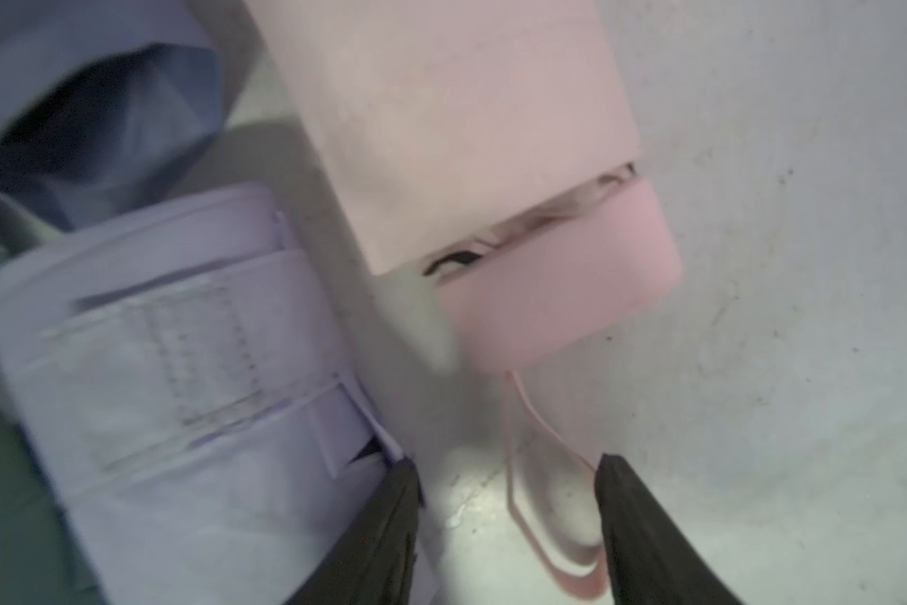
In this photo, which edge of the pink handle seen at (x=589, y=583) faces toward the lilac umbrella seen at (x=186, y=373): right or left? left
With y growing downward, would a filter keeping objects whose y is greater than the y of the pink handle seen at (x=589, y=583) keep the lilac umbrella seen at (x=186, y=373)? no
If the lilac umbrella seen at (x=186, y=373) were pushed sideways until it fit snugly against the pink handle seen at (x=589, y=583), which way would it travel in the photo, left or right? right
